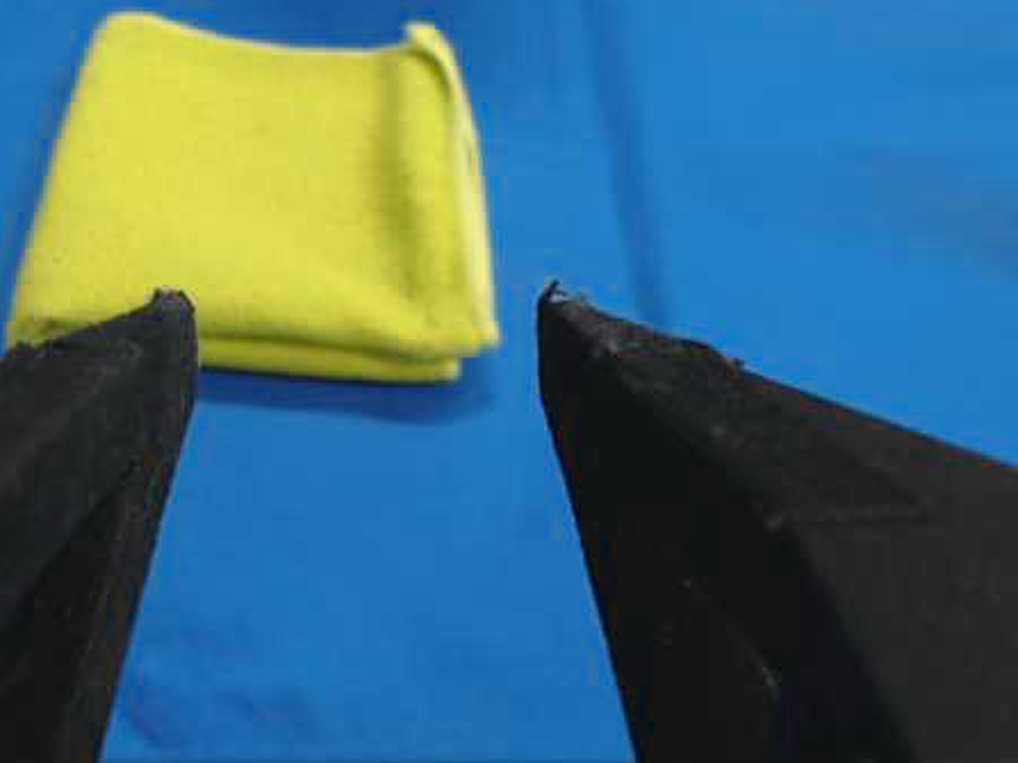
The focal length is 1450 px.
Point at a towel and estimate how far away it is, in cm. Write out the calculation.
Location: (299, 187)
Edges: (45, 189), (484, 206)
Apparent size = √((484 − 45)² + (206 − 189)²) = 439 px
Real size ≈ 14.3 cm
Depth = focal length × real size / apparent size = 1450 × 14.3 / 439 = 47.2 cm
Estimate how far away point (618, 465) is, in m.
0.131
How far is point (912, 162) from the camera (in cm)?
54.6
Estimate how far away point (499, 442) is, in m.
0.439
